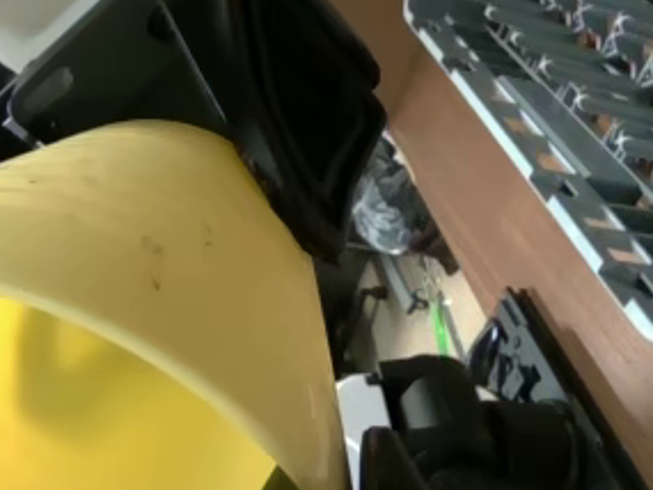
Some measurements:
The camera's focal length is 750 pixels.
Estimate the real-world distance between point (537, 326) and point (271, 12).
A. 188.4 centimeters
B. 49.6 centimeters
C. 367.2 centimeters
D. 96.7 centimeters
B
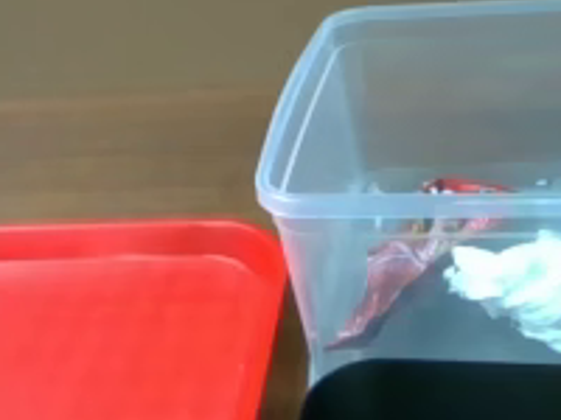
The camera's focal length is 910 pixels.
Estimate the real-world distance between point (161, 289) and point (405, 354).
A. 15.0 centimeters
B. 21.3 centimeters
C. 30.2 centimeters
A
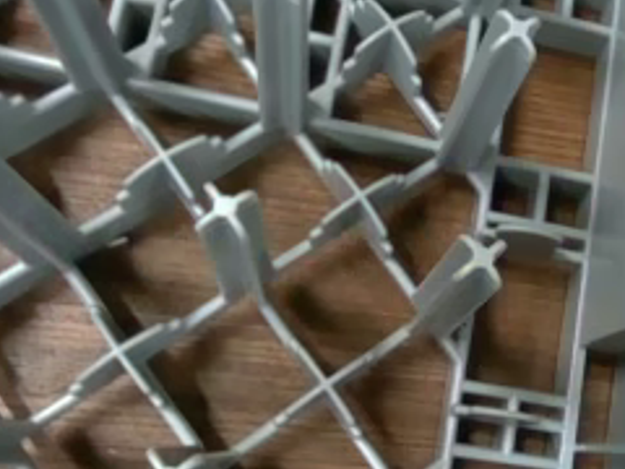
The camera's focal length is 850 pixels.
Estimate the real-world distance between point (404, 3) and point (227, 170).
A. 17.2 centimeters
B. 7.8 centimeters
B
